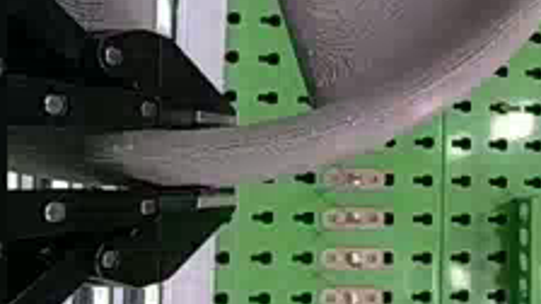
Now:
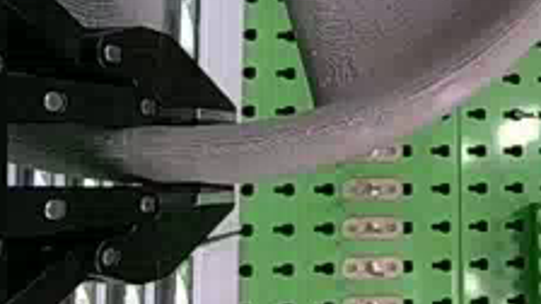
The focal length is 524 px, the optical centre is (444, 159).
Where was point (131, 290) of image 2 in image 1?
hidden
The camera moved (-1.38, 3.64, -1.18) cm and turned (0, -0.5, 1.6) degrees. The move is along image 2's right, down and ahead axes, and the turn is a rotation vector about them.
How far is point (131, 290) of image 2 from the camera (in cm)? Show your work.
Same point in image 1: hidden, so can't triangulate
Depth ≈ 45.5 cm
